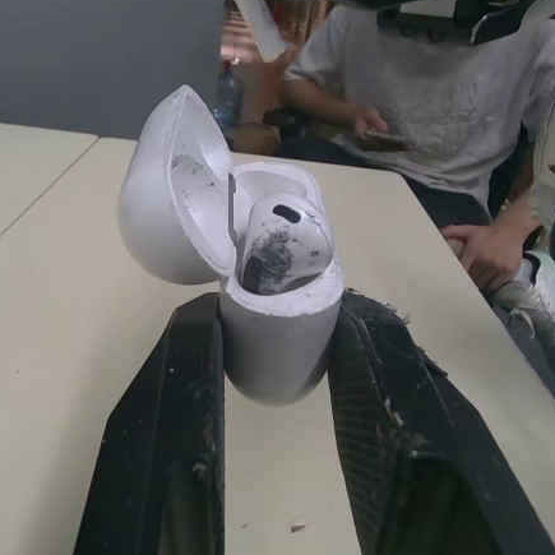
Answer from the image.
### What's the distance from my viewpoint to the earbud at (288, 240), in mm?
approximately 76 mm

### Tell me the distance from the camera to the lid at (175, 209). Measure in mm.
approximately 72 mm

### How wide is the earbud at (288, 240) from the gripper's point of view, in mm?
approximately 14 mm

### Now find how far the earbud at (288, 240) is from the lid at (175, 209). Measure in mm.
approximately 18 mm

